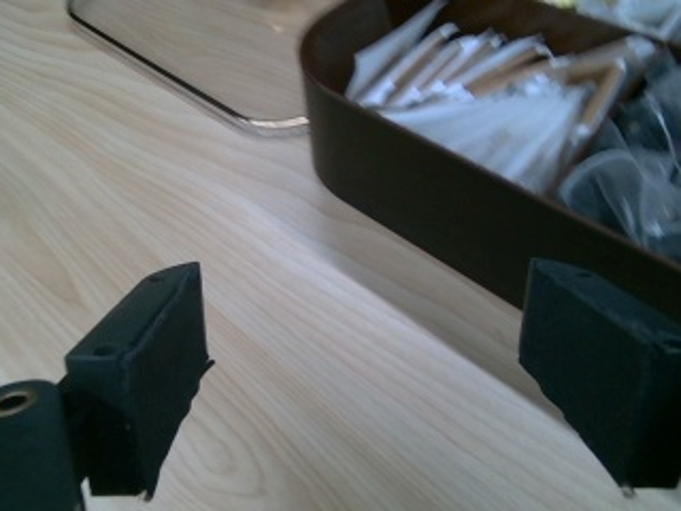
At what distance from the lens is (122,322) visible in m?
0.073

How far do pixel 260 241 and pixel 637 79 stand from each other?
17.7 cm

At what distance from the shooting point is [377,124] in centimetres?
17.2

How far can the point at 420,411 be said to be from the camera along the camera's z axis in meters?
0.173

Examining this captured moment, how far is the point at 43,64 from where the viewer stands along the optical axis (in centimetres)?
30.6

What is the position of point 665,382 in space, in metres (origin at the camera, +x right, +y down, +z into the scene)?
(0.046, 0.018, 0.067)

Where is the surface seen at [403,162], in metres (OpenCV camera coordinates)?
(0.024, -0.035, 0.178)

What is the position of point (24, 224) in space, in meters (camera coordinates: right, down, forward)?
(-0.161, -0.016, 0.229)

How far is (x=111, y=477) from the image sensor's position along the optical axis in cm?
6.8

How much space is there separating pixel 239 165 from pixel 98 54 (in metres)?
0.156

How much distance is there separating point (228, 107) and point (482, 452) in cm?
22.4

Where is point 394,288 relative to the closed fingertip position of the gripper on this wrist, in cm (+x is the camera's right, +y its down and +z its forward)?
(1.8, 0.8, 8.9)

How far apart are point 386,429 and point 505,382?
49mm

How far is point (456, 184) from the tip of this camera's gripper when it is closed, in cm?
7.2

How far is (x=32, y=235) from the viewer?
0.740 ft

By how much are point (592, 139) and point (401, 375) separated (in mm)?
117

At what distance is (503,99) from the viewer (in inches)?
7.58

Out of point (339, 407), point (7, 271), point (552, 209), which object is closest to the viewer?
point (552, 209)

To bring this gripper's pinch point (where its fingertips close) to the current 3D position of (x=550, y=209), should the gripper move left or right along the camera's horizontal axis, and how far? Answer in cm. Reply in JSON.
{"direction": "right", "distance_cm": 6.0}

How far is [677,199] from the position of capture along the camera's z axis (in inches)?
6.04

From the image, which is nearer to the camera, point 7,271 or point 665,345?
point 665,345

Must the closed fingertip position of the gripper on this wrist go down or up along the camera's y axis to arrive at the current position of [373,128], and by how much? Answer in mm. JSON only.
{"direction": "up", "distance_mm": 54}

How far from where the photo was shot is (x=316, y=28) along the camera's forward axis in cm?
20.6

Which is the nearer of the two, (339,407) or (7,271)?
(339,407)

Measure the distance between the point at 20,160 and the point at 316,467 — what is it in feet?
0.769

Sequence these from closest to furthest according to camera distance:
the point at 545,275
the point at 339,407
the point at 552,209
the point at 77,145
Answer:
the point at 545,275 < the point at 552,209 < the point at 339,407 < the point at 77,145

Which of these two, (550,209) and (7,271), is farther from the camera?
(7,271)
